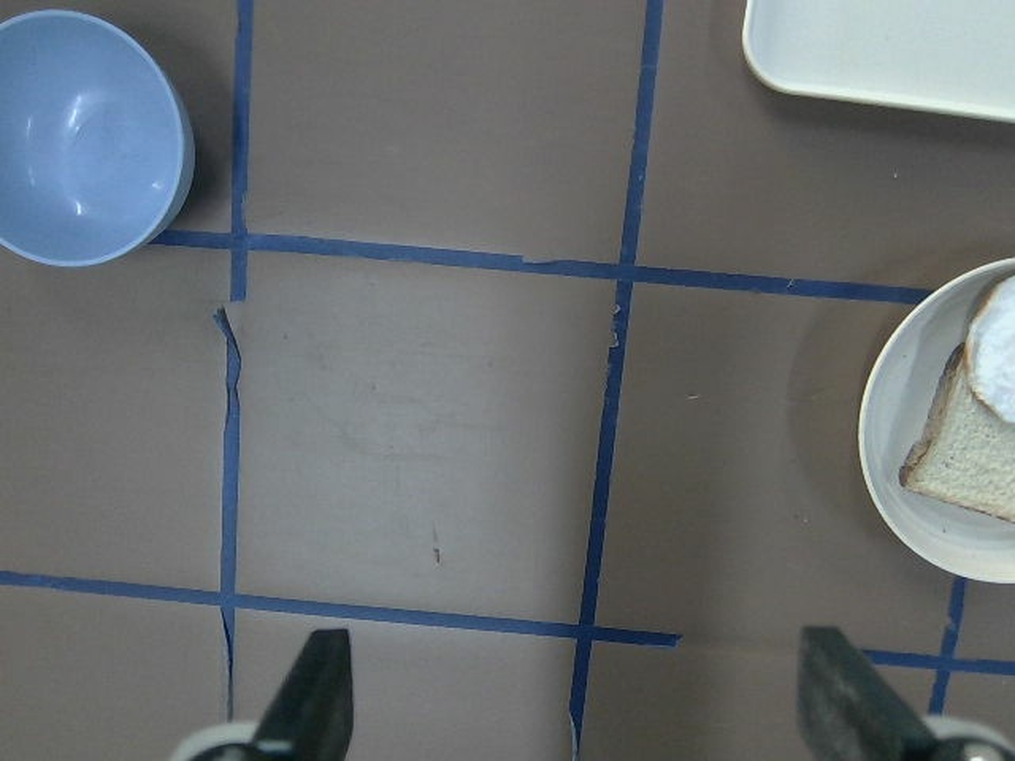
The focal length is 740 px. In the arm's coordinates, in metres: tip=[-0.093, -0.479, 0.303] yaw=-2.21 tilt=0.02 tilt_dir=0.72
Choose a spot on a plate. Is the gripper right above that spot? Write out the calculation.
Plate: at (968, 543)
Going straight down, the gripper lands at: (544, 420)
Gap right in the picture ≈ 0.268 m
Gap up in the picture ≈ -0.082 m
Picture right, in the arm's axes = (cos(yaw), sin(yaw)) = (cos(-2.21), sin(-2.21)) = (-0.597, -0.803)
Picture up, in the arm's axes = (-sin(yaw), cos(yaw)) = (0.803, -0.597)
Move = gap right × picture right + gap up × picture up = 0.268 × (-0.597, -0.803) + (-0.082) × (0.803, -0.597) = (-0.226, -0.166) m
New position = tip + move = (-0.093, -0.479) + (-0.226, -0.166) = (-0.319, -0.645) m
Length of the move = √((-0.226)² + (-0.166)²) = 0.280 m
Lined up (within 0.02 m)? 0.280 ≥ 0.02, so no
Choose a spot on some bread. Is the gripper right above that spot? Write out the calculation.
Bread: at (960, 463)
Going straight down, the gripper lands at: (544, 420)
Gap right in the picture ≈ 0.252 m
Gap up in the picture ≈ -0.028 m
Picture right, in the arm's axes = (cos(yaw), sin(yaw)) = (cos(-2.21), sin(-2.21)) = (-0.597, -0.803)
Picture up, in the arm's axes = (-sin(yaw), cos(yaw)) = (0.803, -0.597)
Move = gap right × picture right + gap up × picture up = 0.252 × (-0.597, -0.803) + (-0.028) × (0.803, -0.597) = (-0.173, -0.186) m
New position = tip + move = (-0.093, -0.479) + (-0.173, -0.186) = (-0.266, -0.665) m
Length of the move = √((-0.173)² + (-0.186)²) = 0.254 m
Lined up (within 0.02 m)? 0.254 ≥ 0.02, so no
